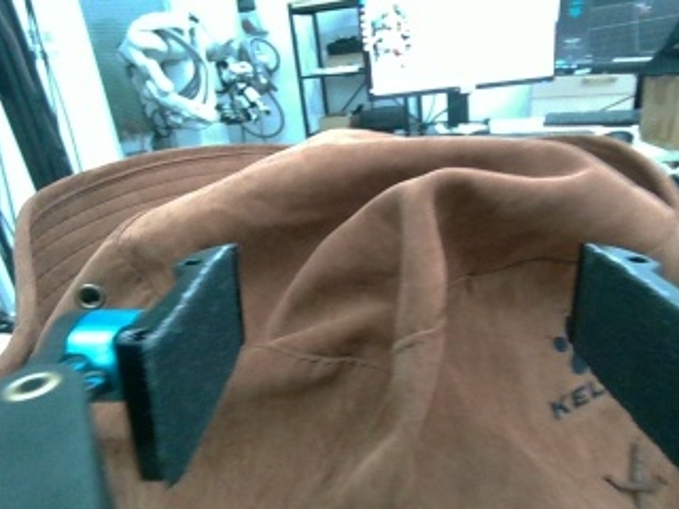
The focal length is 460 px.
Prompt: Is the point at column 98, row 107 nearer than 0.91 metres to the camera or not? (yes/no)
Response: No.

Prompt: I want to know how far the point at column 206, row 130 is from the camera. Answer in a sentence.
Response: Measured from the camera, the point at column 206, row 130 is 2.80 metres away.

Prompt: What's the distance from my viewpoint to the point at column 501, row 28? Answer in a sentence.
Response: The camera is separated from the point at column 501, row 28 by 1.42 metres.

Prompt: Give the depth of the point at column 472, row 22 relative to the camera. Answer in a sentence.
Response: The distance from the camera to the point at column 472, row 22 is 1.43 metres.

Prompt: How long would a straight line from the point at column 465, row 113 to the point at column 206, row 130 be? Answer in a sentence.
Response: The straight-line distance between the point at column 465, row 113 and the point at column 206, row 130 is 1.73 metres.

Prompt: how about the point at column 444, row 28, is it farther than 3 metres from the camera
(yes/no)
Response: No.

